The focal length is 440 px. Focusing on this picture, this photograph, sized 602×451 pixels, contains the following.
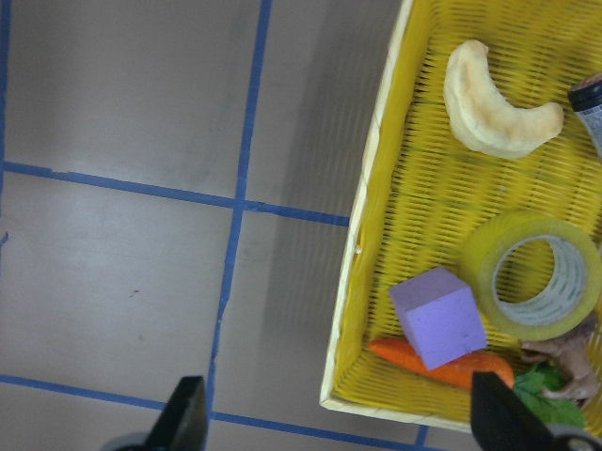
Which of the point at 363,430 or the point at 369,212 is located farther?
the point at 363,430

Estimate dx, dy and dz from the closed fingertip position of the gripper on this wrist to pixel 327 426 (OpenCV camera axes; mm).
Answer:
(16, 161, 319)

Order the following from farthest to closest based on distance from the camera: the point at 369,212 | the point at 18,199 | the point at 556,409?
1. the point at 18,199
2. the point at 556,409
3. the point at 369,212

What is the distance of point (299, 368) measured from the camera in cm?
46.7

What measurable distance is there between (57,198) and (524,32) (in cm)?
46.9

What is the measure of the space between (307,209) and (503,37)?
0.24 m

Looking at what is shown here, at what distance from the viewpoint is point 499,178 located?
16.31 inches

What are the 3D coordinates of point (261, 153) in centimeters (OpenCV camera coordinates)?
(-3.9, -7.1, 42.3)

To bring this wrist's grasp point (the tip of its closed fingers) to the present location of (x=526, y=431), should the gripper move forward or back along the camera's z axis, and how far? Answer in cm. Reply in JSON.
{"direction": "back", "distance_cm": 5.0}

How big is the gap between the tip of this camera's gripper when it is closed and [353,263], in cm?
21.7

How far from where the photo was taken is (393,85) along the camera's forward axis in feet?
1.15

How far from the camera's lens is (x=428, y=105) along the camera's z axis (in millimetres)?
402

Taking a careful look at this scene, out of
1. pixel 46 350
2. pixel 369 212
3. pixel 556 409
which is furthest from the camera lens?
pixel 46 350

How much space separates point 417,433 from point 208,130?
390 mm

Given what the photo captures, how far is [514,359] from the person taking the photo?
441mm

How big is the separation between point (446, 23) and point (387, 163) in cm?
13.4

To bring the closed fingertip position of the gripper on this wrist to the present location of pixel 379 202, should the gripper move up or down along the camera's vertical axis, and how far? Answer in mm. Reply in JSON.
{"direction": "up", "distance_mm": 80}

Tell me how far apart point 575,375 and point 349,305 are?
0.23m

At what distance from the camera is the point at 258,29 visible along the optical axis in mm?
401

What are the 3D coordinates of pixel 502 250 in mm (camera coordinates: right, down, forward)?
(174, 20, 378)

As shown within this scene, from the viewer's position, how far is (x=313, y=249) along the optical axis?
440 millimetres

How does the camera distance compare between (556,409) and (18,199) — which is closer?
(556,409)

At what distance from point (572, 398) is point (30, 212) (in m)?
0.56

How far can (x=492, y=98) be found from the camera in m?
0.37

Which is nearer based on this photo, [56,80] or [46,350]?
[56,80]

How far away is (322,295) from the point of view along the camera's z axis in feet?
1.48

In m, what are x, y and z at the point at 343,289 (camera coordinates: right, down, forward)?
(0.035, 0.053, 0.370)
